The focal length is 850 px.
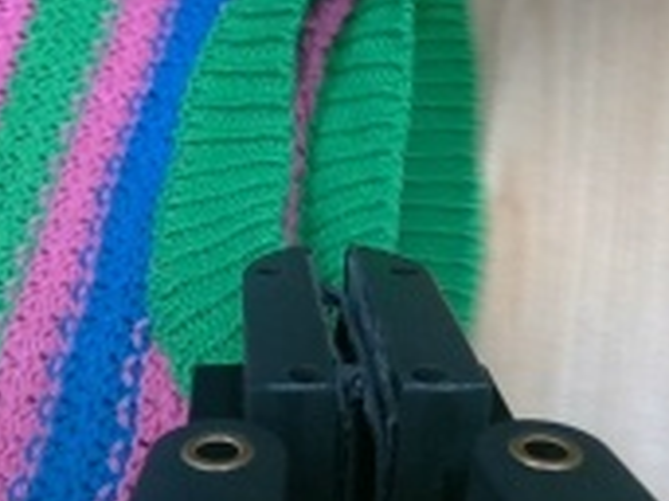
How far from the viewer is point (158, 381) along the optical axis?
13.9cm

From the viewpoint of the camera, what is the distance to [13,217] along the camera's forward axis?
15.9 cm

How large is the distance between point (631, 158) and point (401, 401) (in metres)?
0.110

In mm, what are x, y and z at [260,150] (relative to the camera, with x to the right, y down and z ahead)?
(-13, -17, 151)

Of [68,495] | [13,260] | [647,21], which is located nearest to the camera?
[68,495]

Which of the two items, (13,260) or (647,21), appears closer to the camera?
(13,260)

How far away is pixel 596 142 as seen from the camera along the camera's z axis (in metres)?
0.173

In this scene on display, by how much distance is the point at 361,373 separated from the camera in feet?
0.293

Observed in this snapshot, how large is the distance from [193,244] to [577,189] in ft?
0.243

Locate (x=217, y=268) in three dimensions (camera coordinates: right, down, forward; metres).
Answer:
(-0.020, 0.003, 0.141)

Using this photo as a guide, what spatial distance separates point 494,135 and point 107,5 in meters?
0.087

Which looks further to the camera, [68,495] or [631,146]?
[631,146]

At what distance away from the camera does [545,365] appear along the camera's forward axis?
14.9cm

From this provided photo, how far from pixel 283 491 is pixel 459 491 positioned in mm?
20

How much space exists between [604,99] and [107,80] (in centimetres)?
10.1

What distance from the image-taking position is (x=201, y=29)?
181 mm

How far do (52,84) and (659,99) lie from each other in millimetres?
123

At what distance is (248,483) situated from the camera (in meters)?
0.067

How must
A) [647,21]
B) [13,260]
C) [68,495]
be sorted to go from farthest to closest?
[647,21] → [13,260] → [68,495]

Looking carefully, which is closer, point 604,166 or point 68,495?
point 68,495

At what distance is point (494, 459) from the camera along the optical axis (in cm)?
7.2

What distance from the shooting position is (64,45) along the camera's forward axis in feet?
0.594

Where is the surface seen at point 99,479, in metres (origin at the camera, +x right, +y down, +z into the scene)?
(-0.037, 0.036, 0.128)
